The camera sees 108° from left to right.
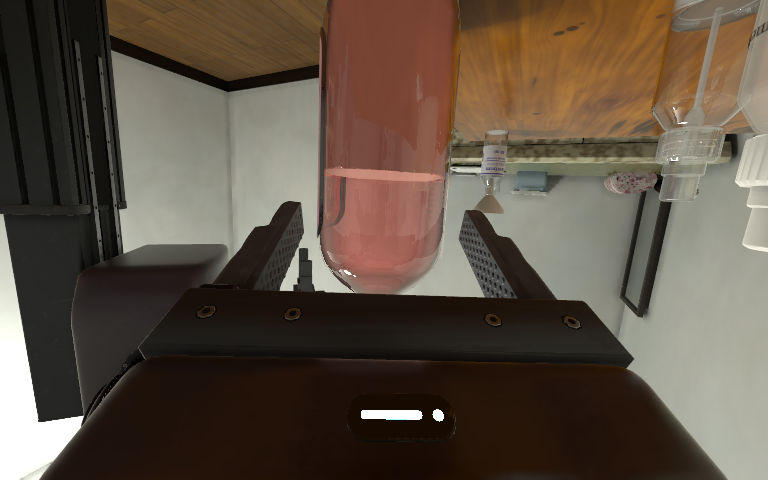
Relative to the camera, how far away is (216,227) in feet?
8.18

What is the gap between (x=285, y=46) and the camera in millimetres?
1756

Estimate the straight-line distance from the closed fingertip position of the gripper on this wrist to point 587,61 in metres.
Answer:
0.20

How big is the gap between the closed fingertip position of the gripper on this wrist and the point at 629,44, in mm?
203

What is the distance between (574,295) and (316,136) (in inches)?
75.53

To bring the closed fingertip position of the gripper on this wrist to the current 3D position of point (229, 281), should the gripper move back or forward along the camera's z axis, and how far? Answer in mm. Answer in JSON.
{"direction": "back", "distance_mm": 67}

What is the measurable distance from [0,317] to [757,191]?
2.61m

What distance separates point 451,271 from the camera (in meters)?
1.75

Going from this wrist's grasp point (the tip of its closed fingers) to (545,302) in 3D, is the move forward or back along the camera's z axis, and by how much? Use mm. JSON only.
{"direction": "back", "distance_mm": 84}

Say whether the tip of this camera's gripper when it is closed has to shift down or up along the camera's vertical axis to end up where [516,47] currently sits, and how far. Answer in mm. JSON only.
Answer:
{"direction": "up", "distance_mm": 125}

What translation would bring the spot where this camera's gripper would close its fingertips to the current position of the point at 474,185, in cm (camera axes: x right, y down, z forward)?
(52.0, -30.2, 146.4)

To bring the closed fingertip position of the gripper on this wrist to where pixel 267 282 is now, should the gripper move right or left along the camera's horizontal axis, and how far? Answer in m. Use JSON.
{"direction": "left", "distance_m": 0.044}

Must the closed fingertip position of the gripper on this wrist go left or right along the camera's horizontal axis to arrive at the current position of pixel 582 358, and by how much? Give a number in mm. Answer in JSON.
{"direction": "right", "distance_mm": 46}

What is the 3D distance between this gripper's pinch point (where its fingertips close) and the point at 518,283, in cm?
8.1

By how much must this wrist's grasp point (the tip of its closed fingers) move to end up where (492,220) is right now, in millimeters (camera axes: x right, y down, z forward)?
(616, -100, 1444)

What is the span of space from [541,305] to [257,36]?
213.7 centimetres

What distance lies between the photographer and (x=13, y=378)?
1.57 metres

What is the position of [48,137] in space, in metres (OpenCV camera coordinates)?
(-0.513, -0.157, 0.433)

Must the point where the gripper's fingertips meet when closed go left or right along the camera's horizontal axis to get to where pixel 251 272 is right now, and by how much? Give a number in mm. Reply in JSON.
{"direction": "left", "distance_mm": 47}

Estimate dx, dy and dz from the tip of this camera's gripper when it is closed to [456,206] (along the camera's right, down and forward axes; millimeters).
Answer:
(433, -189, 1524)
